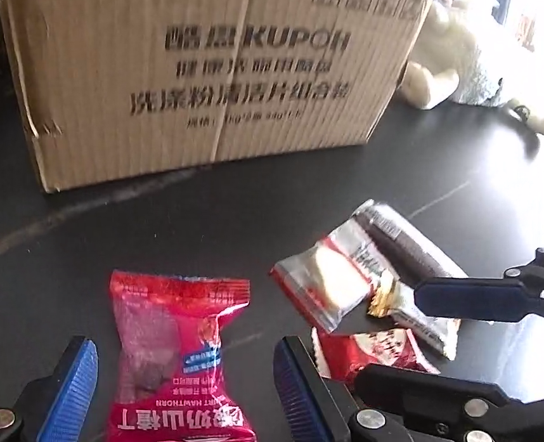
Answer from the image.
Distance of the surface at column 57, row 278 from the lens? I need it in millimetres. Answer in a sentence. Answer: Along the camera's viewing axis, the surface at column 57, row 278 is 162 millimetres out.
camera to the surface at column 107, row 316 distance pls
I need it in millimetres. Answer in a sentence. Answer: From the viewpoint of this photo, the surface at column 107, row 316 is 158 millimetres away.
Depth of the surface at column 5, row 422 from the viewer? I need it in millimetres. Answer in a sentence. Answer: The camera depth at the surface at column 5, row 422 is 61 millimetres.
